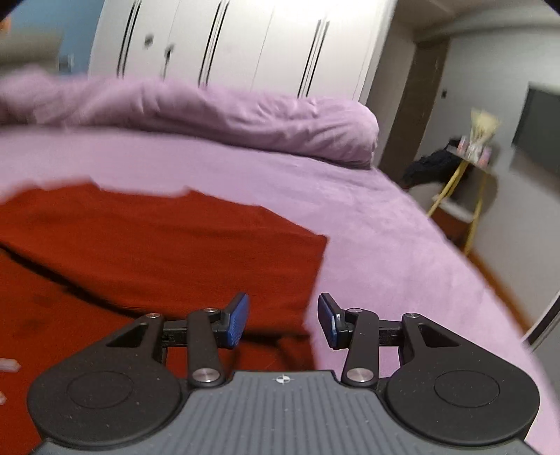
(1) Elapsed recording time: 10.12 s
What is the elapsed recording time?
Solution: The elapsed recording time is 10.12 s.
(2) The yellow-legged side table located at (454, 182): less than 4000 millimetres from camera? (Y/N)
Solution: Y
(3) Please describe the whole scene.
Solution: A black two-fingered gripper is held over a bed with a pale purple sheet and a red cloth item spread on it. Bunched purple bedding lies toward the back, in front of a white panelled surface. Something with yellow legs stands blurred in the background on the right.
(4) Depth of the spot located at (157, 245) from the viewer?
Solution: 240 millimetres
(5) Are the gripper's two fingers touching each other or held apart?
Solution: The two fingers are held apart with a gap between them.
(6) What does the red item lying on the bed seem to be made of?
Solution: It seems to be made of soft fabric.
